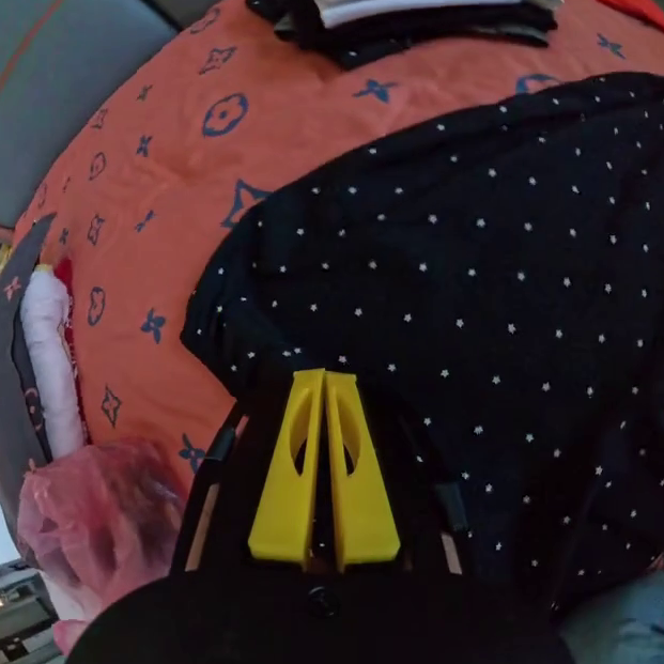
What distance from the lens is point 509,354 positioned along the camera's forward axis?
178 mm

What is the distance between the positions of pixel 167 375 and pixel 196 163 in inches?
9.98

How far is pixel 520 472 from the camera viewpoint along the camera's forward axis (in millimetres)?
172

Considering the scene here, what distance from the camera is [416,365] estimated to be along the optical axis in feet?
0.633

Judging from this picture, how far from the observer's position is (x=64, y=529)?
15.4 cm

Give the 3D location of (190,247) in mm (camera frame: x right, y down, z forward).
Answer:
(-148, -93, 294)

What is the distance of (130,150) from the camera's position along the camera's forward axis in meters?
0.375

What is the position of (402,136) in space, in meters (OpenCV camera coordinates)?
(0.056, -0.155, 0.208)

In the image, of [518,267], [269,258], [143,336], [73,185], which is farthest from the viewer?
[73,185]

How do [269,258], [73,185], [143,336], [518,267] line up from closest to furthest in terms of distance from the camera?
1. [518,267]
2. [269,258]
3. [143,336]
4. [73,185]

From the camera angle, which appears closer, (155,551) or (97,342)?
(155,551)

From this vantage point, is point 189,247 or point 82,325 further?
point 82,325

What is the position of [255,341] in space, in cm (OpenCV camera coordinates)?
(-5.7, 0.7, 21.9)

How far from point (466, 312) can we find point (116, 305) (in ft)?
1.366

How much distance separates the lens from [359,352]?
0.670 feet

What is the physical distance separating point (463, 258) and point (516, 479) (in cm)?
15.7

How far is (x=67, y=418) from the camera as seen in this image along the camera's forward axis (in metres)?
0.354

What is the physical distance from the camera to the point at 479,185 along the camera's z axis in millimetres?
183

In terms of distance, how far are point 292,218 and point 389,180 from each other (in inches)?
3.23

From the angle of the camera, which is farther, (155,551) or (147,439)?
(147,439)

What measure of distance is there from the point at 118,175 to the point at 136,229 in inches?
6.18

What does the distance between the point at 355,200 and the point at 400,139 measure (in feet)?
0.215

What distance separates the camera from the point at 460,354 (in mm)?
186
